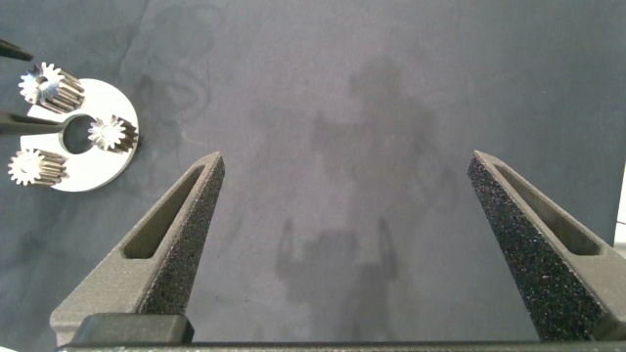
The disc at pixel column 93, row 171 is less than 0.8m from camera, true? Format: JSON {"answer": true}
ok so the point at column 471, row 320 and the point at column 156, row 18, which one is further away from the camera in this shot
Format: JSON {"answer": "point at column 156, row 18"}
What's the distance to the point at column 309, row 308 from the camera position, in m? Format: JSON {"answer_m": 0.352}
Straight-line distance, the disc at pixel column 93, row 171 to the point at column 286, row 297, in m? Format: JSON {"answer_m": 0.268}
